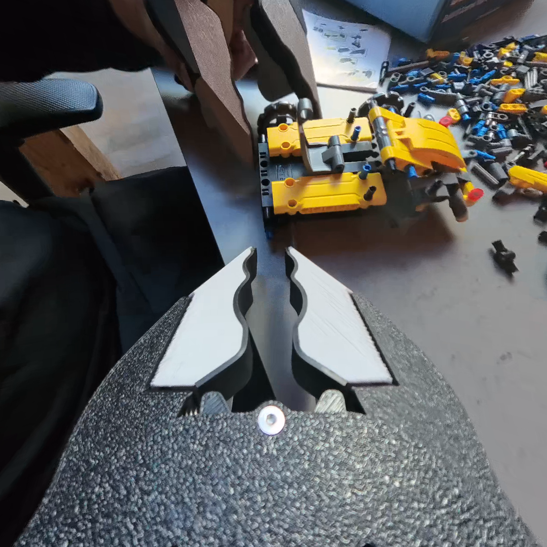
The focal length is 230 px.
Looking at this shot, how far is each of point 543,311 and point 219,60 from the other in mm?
262

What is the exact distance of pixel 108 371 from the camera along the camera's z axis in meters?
0.215

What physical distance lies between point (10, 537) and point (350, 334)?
28.7 centimetres

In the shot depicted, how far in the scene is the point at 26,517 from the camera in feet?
0.553

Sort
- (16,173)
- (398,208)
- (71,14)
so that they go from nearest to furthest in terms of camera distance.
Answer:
1. (398,208)
2. (71,14)
3. (16,173)

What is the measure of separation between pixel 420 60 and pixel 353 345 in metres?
0.327

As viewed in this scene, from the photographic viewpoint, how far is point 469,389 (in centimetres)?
13.1

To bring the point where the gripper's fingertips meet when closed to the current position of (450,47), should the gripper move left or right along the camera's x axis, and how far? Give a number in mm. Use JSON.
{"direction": "right", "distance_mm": 195}

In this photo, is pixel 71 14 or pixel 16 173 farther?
pixel 16 173

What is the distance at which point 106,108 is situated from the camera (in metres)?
1.343

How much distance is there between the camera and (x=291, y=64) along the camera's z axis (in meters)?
0.176

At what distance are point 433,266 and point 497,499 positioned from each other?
0.144 meters

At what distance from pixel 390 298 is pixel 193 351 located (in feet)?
0.432

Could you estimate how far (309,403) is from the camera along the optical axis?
0.434 ft

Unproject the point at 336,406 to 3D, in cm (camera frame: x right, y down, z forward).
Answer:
(1.6, 3.3, 5.8)

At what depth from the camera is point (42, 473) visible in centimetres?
17.2

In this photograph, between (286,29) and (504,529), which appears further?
(286,29)

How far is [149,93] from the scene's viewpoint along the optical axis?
1381mm

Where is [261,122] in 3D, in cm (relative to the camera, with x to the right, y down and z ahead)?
(-0.9, -11.9, 18.0)

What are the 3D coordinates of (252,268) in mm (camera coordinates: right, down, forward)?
(-11, -3, 126)

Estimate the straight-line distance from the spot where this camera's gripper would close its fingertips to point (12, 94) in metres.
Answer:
0.413

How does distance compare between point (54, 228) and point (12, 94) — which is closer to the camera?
point (54, 228)

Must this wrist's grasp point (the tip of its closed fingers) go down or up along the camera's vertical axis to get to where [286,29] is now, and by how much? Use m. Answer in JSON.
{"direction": "up", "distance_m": 0.162}

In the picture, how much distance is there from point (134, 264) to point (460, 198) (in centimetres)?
31.7

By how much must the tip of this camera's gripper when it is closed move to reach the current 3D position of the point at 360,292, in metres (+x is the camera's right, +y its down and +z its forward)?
(0.060, 0.027, 0.003)

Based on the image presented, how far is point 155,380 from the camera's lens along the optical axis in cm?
6.4

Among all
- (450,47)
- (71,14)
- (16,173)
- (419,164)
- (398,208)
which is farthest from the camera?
(16,173)
